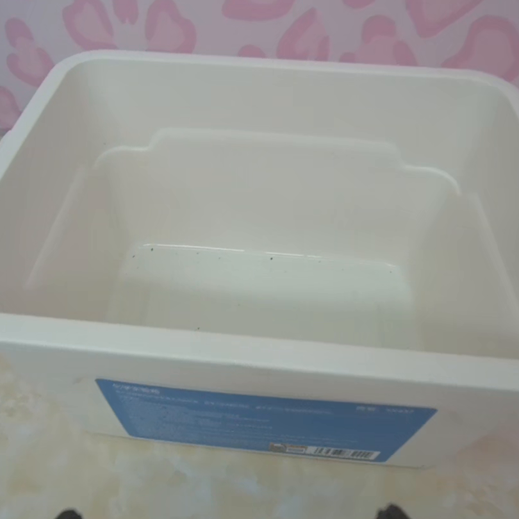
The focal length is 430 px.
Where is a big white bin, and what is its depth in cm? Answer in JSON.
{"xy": [336, 239], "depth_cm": 41.5}
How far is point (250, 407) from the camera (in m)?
0.239
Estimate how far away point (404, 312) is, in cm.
39.1
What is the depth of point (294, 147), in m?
0.353
